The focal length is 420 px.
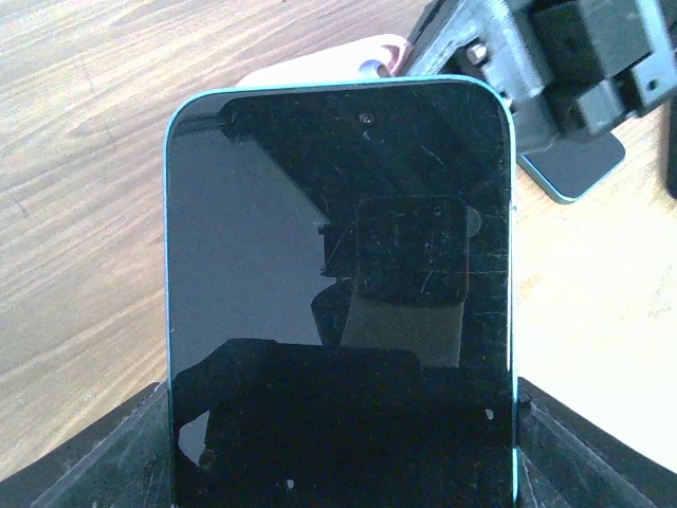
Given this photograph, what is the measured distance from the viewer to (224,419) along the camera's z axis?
0.072 m

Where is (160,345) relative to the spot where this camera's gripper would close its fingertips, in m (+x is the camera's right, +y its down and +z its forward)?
(-0.096, 0.013, 0.127)

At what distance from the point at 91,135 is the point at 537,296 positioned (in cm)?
29.5

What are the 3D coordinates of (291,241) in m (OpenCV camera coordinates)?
(-0.009, -0.003, 0.081)

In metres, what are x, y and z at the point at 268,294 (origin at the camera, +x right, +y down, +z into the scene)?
(-0.013, 0.007, 0.081)

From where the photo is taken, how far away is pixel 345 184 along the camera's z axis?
0.080m

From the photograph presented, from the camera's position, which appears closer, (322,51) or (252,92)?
(252,92)

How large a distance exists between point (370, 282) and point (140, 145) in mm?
234

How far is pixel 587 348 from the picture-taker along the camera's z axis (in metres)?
0.247

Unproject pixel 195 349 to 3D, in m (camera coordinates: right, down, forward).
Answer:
(-0.028, 0.018, 0.083)

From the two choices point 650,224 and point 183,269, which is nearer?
point 183,269

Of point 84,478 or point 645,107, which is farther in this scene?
point 645,107

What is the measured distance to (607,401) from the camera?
237 millimetres

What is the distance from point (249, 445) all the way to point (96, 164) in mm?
233

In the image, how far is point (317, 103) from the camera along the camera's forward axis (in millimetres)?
81

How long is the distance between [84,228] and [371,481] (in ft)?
0.754

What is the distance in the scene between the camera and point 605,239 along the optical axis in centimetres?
27.3

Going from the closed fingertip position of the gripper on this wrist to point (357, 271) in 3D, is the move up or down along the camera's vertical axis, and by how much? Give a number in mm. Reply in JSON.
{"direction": "up", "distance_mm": 32}

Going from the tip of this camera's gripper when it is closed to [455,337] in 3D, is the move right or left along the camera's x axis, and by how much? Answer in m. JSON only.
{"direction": "right", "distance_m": 0.021}

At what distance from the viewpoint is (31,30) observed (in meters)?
0.278

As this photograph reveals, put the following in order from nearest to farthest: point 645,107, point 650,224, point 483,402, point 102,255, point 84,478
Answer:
point 84,478 → point 483,402 → point 645,107 → point 102,255 → point 650,224

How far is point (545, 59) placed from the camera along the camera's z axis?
0.474ft

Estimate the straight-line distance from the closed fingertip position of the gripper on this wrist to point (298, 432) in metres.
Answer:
0.018

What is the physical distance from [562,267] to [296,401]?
0.238 meters

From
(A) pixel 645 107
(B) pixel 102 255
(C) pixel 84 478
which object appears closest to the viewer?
(C) pixel 84 478

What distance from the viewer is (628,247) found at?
0.273 m

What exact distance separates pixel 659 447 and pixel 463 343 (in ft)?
0.788
